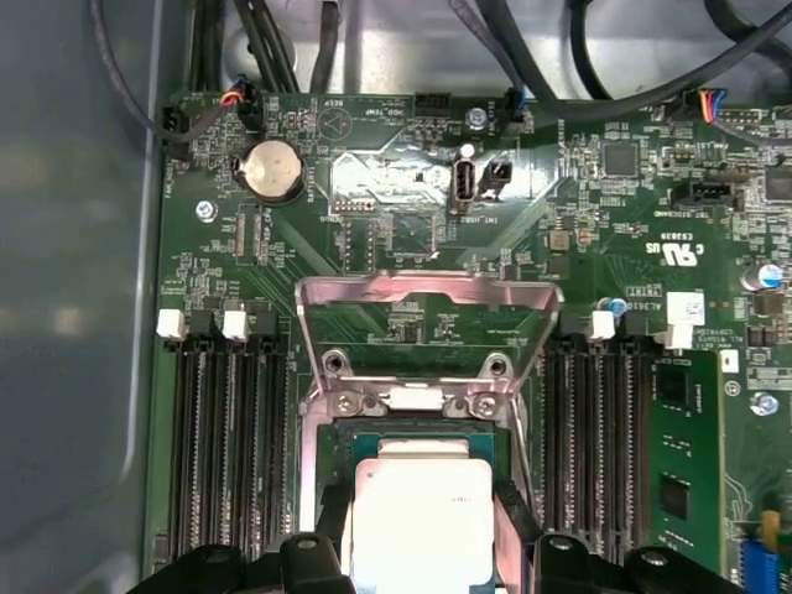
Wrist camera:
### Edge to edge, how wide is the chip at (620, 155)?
0.5 inches.

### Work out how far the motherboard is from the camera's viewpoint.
6.8 inches.

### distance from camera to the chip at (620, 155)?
6.9 inches.

